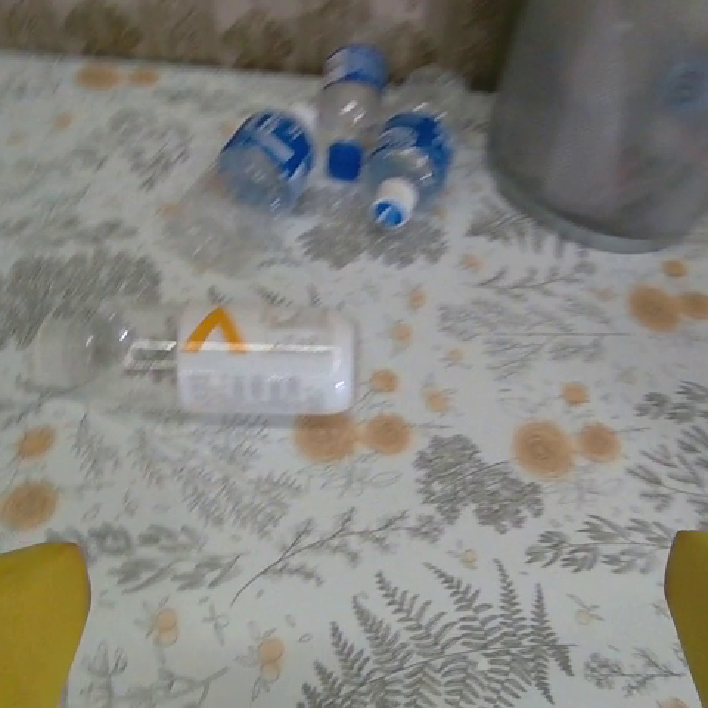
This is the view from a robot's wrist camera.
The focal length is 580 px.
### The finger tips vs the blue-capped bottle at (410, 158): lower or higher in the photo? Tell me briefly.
In the photo, the finger tips appear lower than the blue-capped bottle at (410, 158).

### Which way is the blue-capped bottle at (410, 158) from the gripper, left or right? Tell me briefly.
That's right.

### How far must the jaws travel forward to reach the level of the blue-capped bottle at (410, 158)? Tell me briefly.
389 millimeters in the pointing direction.

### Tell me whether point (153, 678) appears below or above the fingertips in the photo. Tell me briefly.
In the photo, point (153, 678) is below the fingertips.

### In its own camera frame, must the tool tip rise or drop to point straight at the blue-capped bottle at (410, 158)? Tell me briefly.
Needs to go up.

